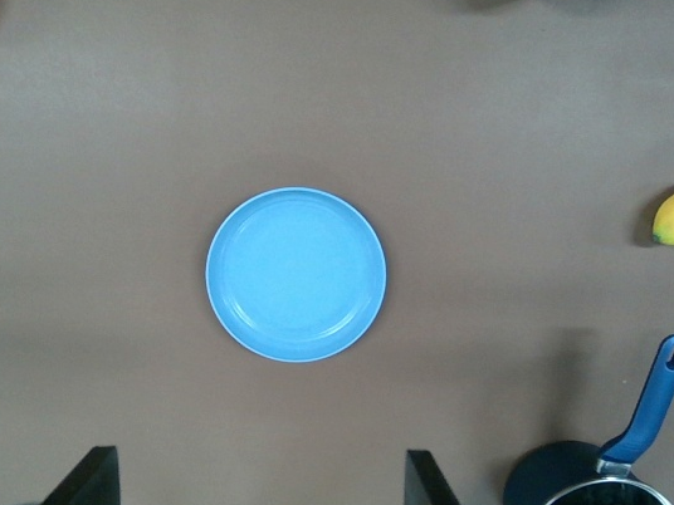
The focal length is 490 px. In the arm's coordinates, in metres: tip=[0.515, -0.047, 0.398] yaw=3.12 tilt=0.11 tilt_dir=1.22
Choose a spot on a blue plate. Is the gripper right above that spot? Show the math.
Blue plate: at (297, 258)
Going straight down, the gripper lands at: (297, 259)
Gap right in the image ≈ -0.001 m
Gap up in the image ≈ 0.002 m
Image right, in the arm's axes = (cos(yaw), sin(yaw)) = (cos(3.12), sin(3.12)) = (-1.000, 0.022)
Image up, in the arm's axes = (-sin(yaw), cos(yaw)) = (-0.022, -1.000)
Move = gap right * image right + gap up * image up = -0.001 * (-1.000, 0.022) + 0.002 * (-0.022, -1.000) = (0.001, -0.002) m
New position = tip + move = (0.515, -0.047) + (0.001, -0.002) = (0.516, -0.049) m
Distance to move = sqrt(0.001^2 + (-0.002)^2) = 0.002 m
Lined up (within 0.02 m)? 0.002 < 0.02, so yes
